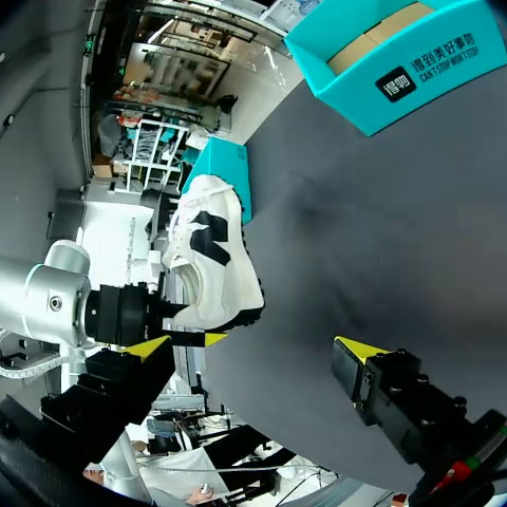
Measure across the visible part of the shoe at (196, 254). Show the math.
Physical size ~ 12.7 cm
Endpoints: (162, 260), (244, 246)
Size in the image = sqrt((244 - 162)**2 + (260 - 246)**2) = 83 px
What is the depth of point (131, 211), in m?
4.588
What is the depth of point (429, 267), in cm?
23.4
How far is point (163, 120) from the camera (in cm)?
268.5
